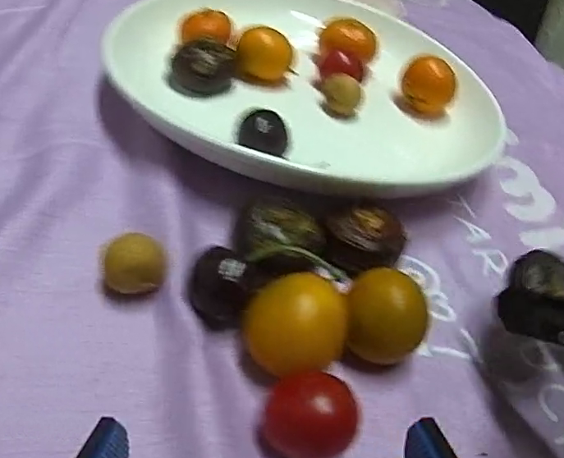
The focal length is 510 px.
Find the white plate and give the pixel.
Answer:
(429, 167)

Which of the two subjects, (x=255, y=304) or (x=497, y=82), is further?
(x=497, y=82)

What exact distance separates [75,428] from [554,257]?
0.201 metres

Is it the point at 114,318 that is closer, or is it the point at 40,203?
the point at 114,318

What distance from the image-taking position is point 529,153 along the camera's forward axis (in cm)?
34.4

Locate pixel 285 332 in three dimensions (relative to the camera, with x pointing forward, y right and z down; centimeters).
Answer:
(16.4, 0.1, 3.4)

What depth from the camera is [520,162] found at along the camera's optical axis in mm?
332

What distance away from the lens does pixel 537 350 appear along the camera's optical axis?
0.707ft

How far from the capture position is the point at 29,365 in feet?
0.518

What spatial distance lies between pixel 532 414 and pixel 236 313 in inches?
5.31

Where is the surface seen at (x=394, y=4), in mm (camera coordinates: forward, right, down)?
(516, 125, -253)

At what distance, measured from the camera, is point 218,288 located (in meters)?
0.181

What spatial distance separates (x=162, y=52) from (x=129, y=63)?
42mm

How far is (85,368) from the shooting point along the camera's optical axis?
0.535 feet

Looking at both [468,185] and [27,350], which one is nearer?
[27,350]

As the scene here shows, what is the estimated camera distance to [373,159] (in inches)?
11.11

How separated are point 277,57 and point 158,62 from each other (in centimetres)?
7.5

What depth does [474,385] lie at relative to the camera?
19.5 centimetres

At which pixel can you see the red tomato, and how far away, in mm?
[310, 415], 147 mm
